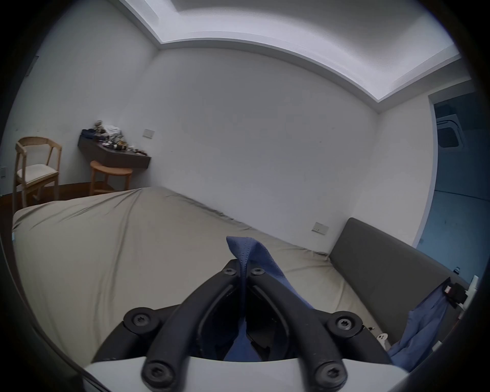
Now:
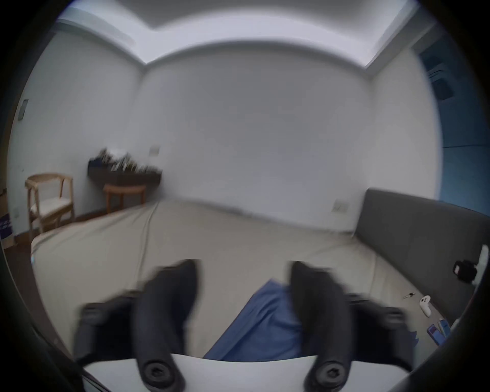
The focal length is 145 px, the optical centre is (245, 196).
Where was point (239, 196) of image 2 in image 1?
[224, 198]
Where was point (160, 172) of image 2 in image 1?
[149, 158]
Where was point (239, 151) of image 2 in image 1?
[232, 154]
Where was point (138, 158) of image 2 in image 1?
[130, 138]
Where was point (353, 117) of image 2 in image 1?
[353, 145]
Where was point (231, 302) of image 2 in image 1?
hidden
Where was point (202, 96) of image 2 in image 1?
[209, 89]
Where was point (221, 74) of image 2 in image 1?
[233, 71]
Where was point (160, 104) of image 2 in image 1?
[165, 87]
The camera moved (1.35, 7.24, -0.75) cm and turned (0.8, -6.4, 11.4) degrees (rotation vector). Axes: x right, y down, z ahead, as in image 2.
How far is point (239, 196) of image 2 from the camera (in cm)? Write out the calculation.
Same point in image 1: (224, 198)
Lens distortion: small
With the camera's turn undone = (224, 198) rotated by (-0.8, 6.4, -11.4) degrees = (241, 202)
Parallax in y = 202 − 196 = 6 px, too small to triangulate
Estimated depth ≈ 142.5 cm
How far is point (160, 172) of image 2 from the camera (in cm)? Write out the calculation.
Same point in image 1: (149, 158)
Lens distortion: too large to triangulate
Estimated depth ≈ 153.9 cm
